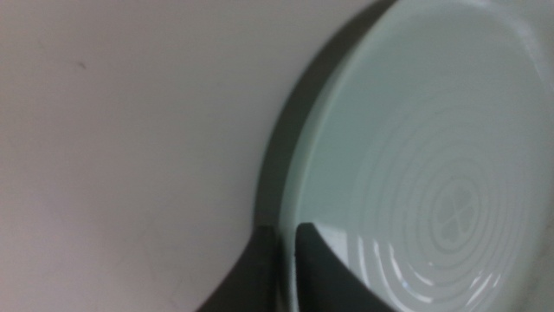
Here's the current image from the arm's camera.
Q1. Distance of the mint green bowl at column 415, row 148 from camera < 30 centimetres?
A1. Yes.

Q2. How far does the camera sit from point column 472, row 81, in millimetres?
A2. 172 millimetres.

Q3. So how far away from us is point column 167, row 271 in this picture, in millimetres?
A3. 150 millimetres.

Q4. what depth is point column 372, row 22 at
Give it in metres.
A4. 0.173 metres.

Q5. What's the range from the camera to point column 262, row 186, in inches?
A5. 6.3 inches.

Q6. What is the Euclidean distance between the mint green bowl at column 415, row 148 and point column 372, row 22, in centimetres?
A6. 5.9 centimetres.

